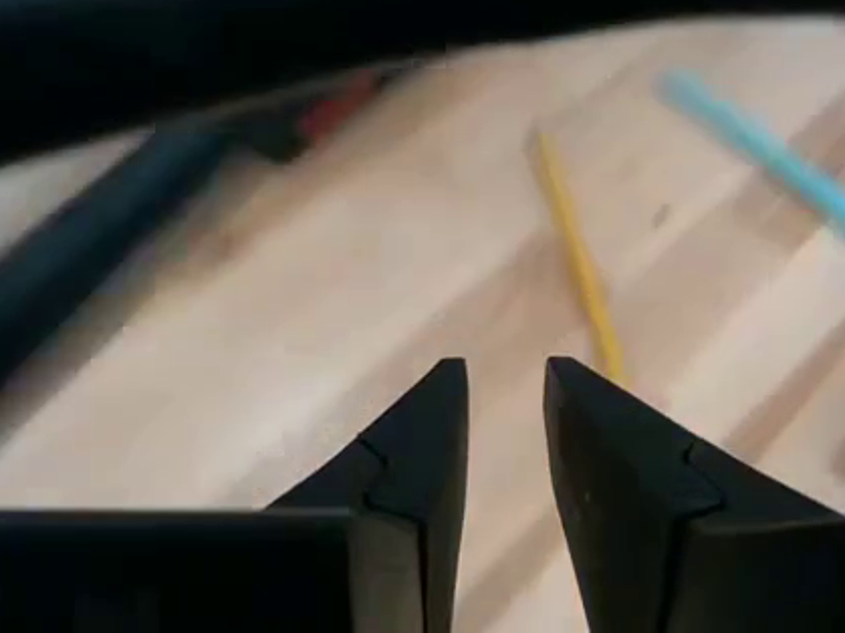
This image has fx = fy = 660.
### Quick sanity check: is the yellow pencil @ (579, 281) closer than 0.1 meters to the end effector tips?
Nope.

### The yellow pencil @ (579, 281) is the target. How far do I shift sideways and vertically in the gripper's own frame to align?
0.049 meters right / 0.050 meters down.

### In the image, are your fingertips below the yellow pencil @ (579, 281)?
Yep.

